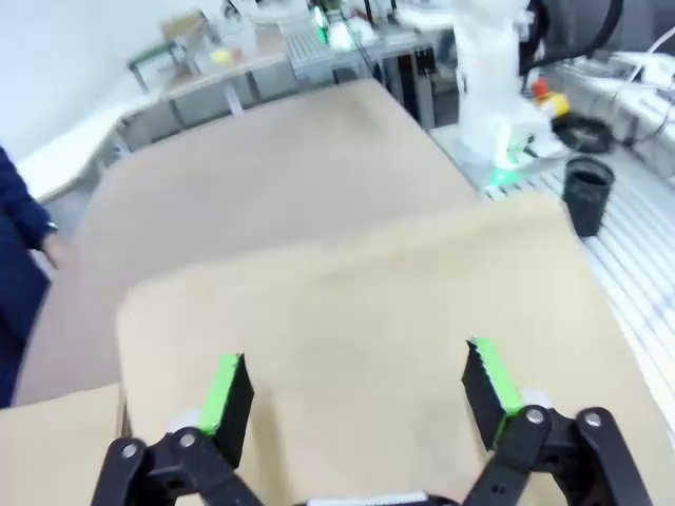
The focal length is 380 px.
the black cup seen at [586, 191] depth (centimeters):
46
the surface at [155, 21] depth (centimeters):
255
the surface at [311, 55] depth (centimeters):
149
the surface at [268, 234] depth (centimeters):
42
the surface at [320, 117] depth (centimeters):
63
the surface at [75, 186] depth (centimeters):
83
